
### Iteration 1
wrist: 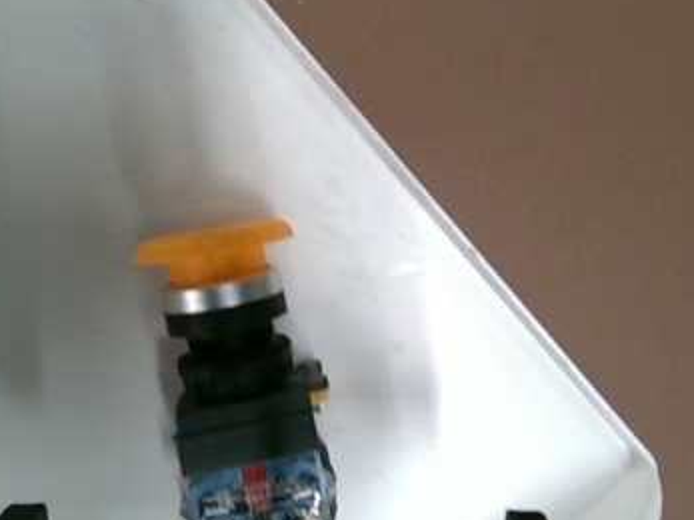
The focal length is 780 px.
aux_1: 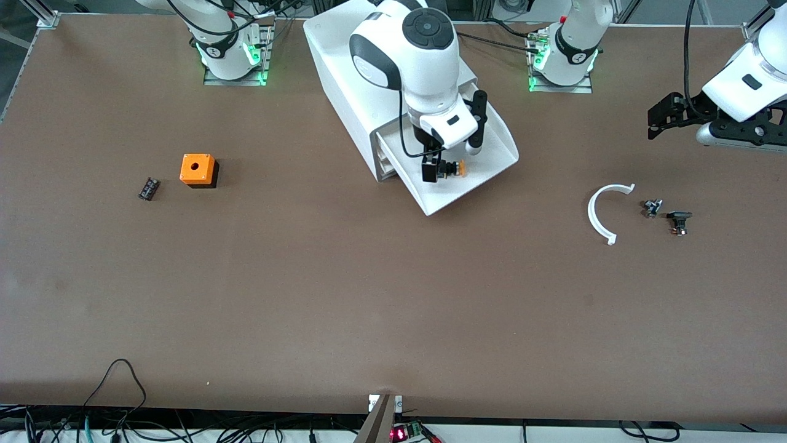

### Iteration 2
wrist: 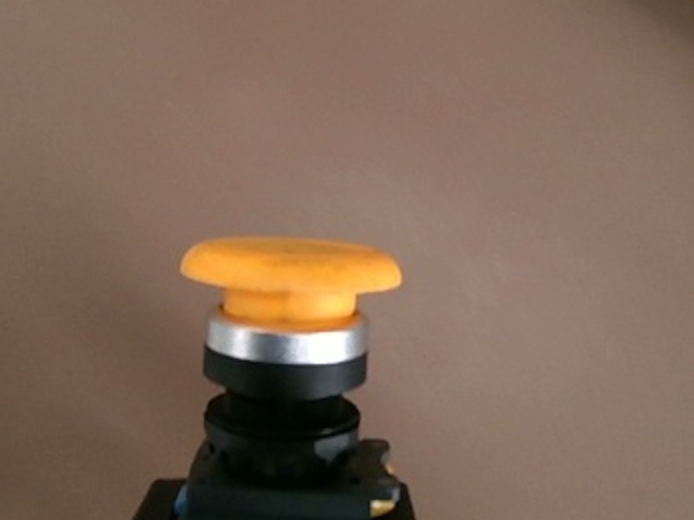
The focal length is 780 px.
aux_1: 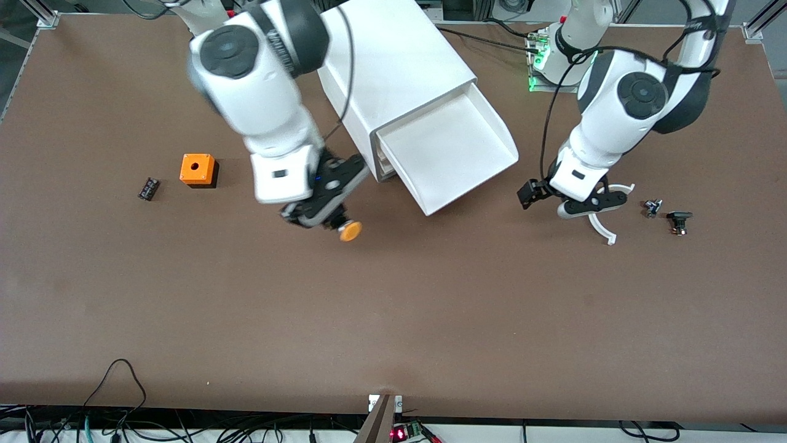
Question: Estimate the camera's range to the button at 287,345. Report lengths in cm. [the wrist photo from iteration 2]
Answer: 13.1

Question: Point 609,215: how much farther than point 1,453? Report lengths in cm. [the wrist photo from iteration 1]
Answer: 22.6

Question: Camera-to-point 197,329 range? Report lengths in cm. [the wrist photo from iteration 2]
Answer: 50.5

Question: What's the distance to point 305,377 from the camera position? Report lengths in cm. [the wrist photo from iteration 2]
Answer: 13.2

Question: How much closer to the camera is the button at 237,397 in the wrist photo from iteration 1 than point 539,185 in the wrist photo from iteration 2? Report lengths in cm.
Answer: 32.4

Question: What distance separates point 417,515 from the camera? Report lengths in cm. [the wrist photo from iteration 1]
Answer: 21.8

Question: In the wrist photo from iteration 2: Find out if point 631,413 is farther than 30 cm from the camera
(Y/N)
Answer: Y

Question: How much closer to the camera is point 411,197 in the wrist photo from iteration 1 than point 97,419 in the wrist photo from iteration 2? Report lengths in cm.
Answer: 28.9

